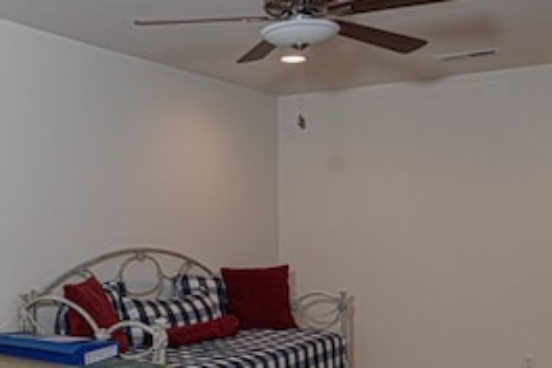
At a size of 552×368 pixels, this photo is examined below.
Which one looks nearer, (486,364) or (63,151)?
(63,151)

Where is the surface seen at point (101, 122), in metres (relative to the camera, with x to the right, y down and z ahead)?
(-1.05, -0.37, 4.55)

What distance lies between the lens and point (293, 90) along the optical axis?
6209mm

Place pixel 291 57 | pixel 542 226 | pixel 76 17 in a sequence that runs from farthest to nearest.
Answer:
pixel 542 226 → pixel 291 57 → pixel 76 17

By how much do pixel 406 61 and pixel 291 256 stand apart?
6.25 ft

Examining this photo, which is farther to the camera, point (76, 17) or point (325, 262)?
point (325, 262)

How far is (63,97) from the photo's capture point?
4.26m

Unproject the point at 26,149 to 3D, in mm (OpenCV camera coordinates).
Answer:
(-1335, -186, 3989)

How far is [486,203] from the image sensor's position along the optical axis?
5.66 metres

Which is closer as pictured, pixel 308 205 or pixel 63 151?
pixel 63 151

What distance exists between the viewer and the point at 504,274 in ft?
18.3

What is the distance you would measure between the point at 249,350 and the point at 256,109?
2348 mm

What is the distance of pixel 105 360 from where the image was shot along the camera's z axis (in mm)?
3320

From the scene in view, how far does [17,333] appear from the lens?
12.1ft

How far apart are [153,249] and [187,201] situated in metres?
0.51

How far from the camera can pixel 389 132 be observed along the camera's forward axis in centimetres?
598

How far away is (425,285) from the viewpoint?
5.83m

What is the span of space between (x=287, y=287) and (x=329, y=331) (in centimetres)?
43

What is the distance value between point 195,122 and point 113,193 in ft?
3.34

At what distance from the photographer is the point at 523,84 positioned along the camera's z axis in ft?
18.2

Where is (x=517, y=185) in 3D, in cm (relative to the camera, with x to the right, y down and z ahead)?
(160, 1, 557)

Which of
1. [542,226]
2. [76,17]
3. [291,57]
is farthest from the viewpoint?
[542,226]

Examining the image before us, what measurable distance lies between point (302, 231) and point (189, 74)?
1.69 meters
